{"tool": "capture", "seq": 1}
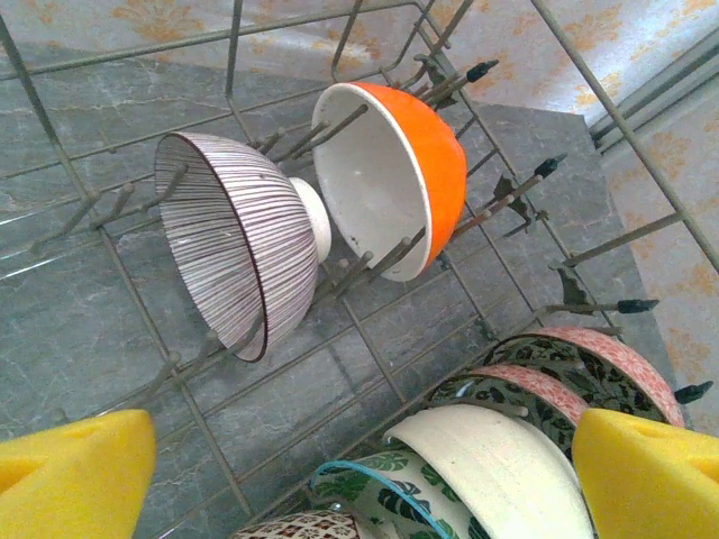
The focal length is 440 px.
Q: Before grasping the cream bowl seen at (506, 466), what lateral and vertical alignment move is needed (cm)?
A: 6.0 centimetres right; 8.6 centimetres down.
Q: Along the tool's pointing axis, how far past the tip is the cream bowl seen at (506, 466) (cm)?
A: Approximately 6.1 centimetres.
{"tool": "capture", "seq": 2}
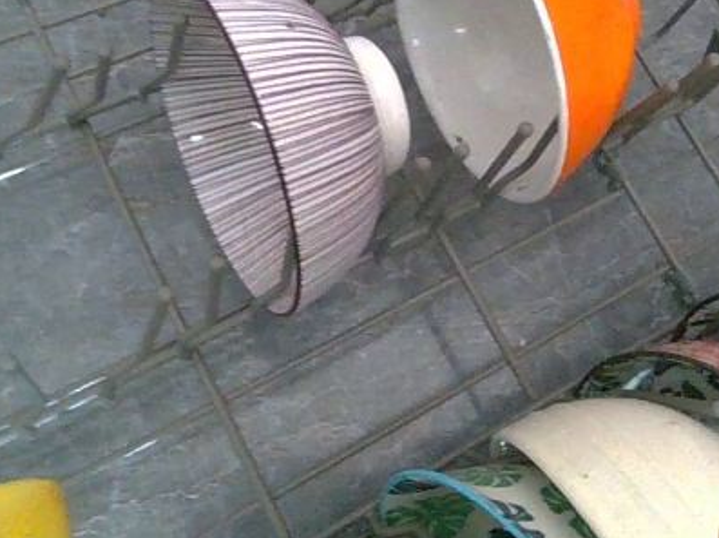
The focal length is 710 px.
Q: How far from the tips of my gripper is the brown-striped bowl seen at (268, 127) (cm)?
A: Approximately 11.1 centimetres.
